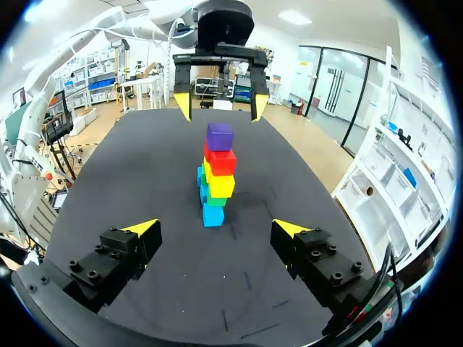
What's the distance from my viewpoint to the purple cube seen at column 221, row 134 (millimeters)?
194 mm
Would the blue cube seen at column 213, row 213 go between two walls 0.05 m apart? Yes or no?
Yes
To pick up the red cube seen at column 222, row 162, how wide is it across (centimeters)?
3.5 cm
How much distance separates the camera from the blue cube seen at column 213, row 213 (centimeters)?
23.6 cm
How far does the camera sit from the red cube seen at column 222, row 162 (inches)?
7.9 in
